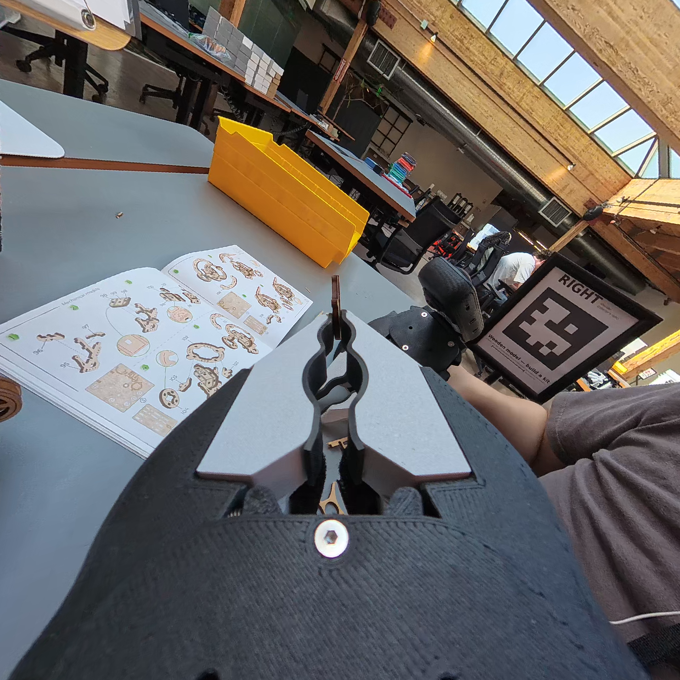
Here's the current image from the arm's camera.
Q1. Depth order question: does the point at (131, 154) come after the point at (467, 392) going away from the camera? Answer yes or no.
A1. yes

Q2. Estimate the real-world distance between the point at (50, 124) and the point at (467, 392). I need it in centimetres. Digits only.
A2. 61.4

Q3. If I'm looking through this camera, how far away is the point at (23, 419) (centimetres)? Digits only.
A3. 15.7

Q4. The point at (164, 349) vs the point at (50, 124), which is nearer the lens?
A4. point at (164, 349)

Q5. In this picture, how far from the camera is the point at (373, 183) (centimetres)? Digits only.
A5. 157.7

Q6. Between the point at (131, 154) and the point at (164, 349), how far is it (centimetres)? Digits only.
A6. 38.6

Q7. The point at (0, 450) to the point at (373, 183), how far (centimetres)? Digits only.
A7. 174.1

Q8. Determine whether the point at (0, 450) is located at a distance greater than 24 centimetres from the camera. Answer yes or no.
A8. no

